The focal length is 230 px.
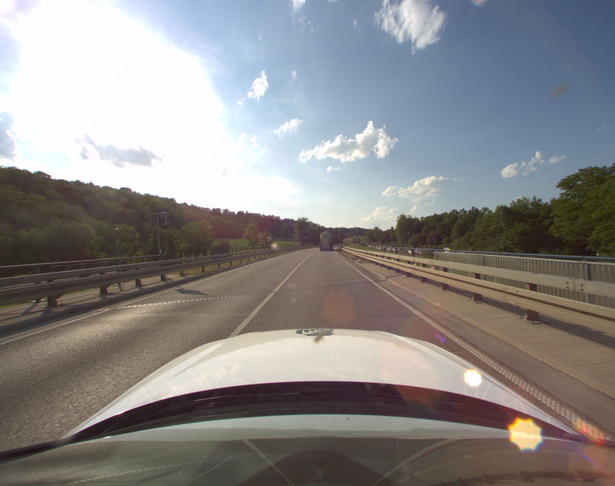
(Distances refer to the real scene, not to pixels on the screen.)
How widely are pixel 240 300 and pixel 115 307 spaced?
301 centimetres

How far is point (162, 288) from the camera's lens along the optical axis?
8276 millimetres

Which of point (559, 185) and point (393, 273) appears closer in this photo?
point (393, 273)

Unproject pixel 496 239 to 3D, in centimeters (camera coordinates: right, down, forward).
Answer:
(4883, -60, 6071)

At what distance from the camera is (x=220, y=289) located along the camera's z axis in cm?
816

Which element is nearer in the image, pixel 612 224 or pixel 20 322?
pixel 20 322

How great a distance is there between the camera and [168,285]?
28.6ft

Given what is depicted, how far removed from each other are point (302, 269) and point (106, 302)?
9.10 metres

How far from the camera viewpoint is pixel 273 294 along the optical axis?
712 centimetres

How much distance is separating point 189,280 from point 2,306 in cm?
562

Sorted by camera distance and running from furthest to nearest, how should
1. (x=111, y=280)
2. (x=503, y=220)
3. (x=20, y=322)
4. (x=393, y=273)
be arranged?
(x=503, y=220), (x=393, y=273), (x=111, y=280), (x=20, y=322)

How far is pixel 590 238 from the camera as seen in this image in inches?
1260

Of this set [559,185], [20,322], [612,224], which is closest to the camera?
[20,322]

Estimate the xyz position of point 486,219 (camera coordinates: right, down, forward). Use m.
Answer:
(50.98, -6.32, 67.04)

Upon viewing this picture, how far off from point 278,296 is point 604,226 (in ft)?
157

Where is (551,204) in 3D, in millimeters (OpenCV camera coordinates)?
(54160, -8176, 51928)

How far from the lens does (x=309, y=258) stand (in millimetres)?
23892

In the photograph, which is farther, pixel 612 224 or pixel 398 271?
pixel 612 224

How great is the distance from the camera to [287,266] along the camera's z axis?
1555 cm

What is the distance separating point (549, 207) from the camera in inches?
2004

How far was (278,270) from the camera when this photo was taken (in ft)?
43.6

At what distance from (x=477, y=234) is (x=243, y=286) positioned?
83.8 metres

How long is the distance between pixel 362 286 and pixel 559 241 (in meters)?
65.6
